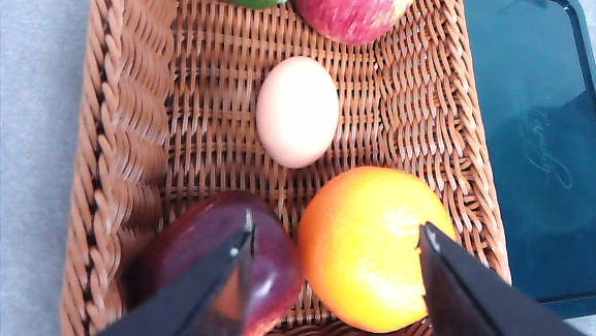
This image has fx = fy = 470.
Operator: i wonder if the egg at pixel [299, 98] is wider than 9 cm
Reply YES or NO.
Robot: NO
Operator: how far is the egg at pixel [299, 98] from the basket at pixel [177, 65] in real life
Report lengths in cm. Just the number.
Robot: 7.3
